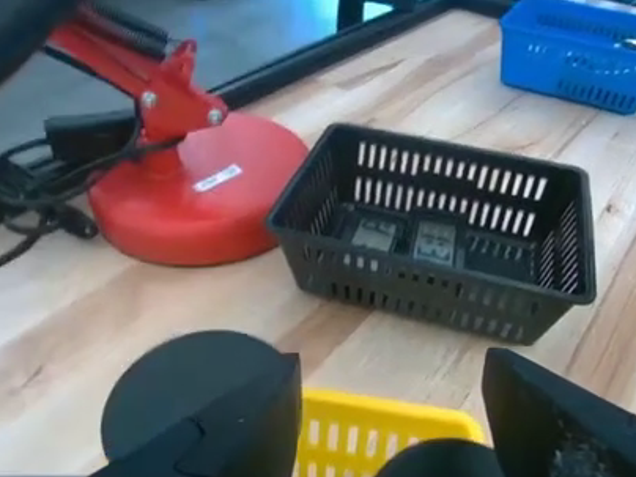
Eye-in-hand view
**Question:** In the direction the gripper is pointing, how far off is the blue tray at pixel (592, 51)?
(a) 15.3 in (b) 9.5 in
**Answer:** a

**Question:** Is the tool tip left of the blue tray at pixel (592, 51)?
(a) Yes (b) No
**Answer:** a

